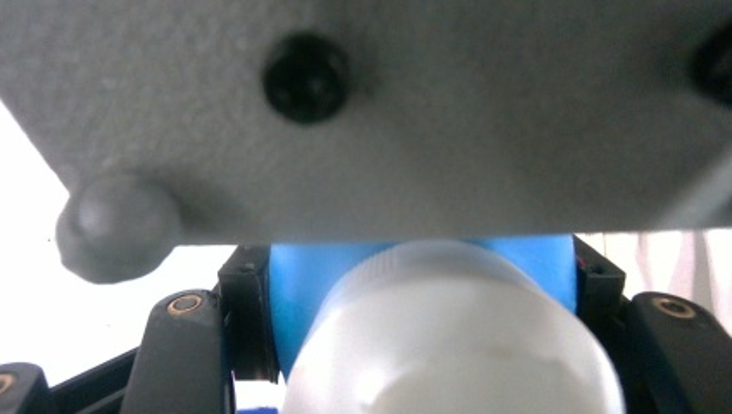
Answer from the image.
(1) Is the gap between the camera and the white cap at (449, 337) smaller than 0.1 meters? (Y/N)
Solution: Y
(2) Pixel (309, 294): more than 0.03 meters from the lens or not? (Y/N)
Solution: Y
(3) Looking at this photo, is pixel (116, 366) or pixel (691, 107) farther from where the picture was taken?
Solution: pixel (116, 366)
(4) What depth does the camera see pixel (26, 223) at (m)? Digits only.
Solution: 0.268
